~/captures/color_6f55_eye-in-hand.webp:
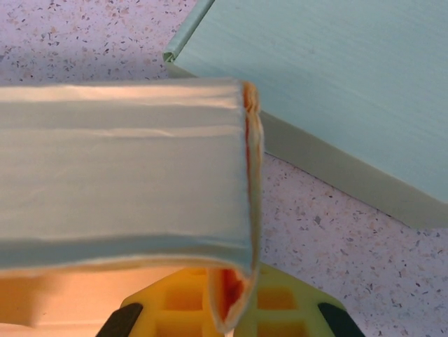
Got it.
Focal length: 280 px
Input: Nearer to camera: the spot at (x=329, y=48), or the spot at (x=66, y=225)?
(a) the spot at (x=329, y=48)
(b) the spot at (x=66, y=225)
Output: (b)
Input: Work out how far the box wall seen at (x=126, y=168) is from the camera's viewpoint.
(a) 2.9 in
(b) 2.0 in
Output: (a)
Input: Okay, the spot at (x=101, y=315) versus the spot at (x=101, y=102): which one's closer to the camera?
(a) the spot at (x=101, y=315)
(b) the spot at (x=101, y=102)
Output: (b)
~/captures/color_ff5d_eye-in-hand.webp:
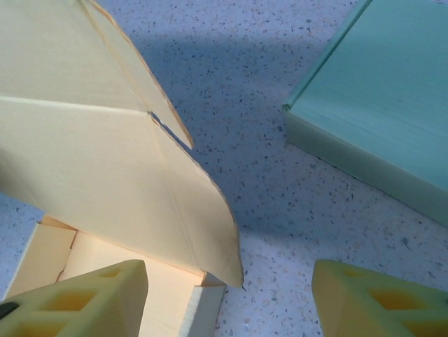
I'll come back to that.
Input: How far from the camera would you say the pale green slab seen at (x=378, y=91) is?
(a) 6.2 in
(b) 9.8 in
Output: (a)
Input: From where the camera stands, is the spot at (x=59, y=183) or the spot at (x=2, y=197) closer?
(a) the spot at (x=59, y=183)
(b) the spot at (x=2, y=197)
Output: (a)
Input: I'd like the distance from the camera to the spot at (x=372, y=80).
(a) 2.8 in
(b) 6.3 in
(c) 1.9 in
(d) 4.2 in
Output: (b)
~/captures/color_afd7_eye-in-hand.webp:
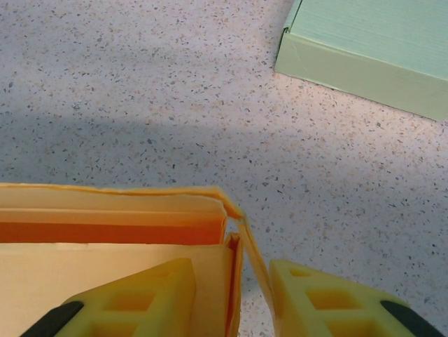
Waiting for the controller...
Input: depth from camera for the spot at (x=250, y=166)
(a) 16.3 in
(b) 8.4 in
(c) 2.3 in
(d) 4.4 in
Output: (b)
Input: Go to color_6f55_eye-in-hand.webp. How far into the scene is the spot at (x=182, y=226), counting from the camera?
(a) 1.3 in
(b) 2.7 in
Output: (b)
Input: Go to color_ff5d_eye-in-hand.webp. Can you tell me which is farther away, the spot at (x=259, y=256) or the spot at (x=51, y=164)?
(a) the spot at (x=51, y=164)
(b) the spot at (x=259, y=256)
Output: (b)
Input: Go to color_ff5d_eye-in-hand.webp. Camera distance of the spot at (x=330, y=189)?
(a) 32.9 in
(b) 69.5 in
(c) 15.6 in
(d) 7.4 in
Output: (d)
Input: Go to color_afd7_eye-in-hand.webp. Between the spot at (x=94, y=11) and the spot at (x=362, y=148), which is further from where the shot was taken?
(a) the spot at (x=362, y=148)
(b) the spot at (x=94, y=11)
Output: (b)
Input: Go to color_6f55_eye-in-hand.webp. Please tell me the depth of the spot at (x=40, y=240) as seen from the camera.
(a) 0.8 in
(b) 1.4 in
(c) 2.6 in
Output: (c)
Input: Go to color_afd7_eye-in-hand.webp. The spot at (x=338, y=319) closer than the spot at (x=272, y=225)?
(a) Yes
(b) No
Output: (a)
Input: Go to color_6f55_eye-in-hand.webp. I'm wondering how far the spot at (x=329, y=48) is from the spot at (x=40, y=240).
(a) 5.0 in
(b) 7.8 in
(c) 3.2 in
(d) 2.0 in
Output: (a)
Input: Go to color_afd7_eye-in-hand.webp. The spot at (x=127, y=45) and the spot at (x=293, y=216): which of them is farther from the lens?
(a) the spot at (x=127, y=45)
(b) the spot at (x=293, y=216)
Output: (a)
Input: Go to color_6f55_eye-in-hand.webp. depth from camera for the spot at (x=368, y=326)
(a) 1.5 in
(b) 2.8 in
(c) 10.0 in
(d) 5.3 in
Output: (d)
